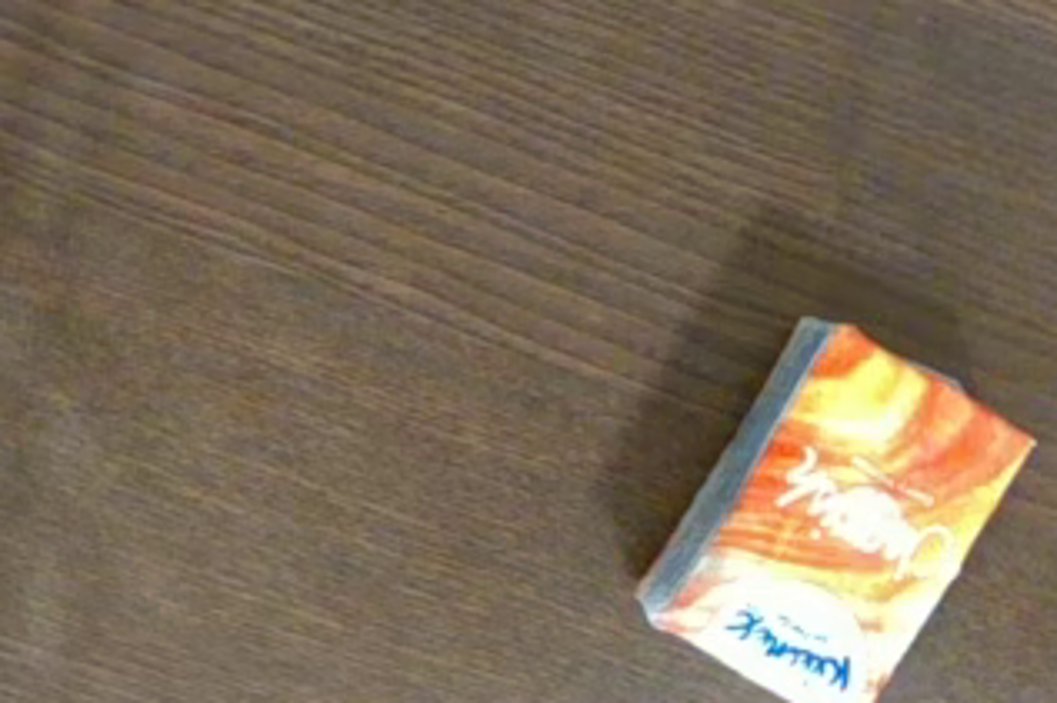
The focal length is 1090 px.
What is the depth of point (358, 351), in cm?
25.0
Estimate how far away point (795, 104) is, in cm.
24.3
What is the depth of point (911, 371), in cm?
22.0
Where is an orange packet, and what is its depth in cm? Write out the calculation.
Location: (808, 568)
Edges: (743, 671), (924, 372)
Span in the image = sqrt((924 - 743)^2 + (671 - 372)^2) = 350 px
Actual span ≈ 7.2 cm
Depth = focal length * actual span / span in the image = 1090 * 7.2 / 350 = 22.4 cm
